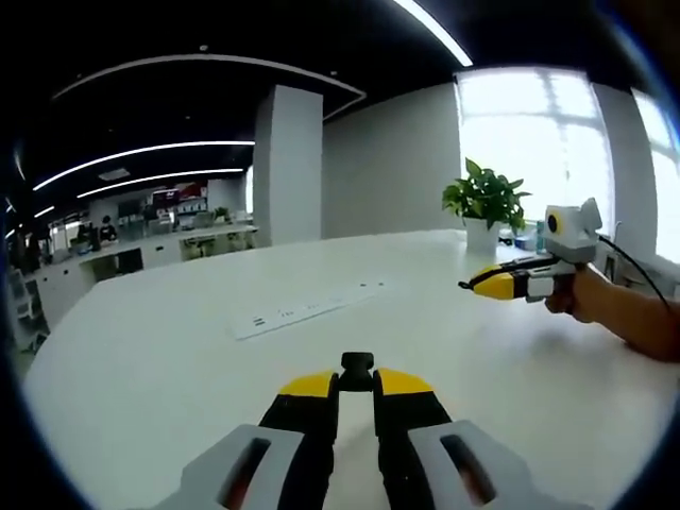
Does pixel (x=385, y=359) sit beyond the 0.4 ft mark from the camera? Yes or no?
=> Yes.
I need to know: is pixel (x=290, y=149) over 20 ft from the camera? Yes or no?
=> No.
Between pixel (x=395, y=340) and pixel (x=313, y=116), which is at greater depth?
=> pixel (x=313, y=116)
Which is nearer in depth, pixel (x=370, y=126) or pixel (x=437, y=107)?
=> pixel (x=437, y=107)
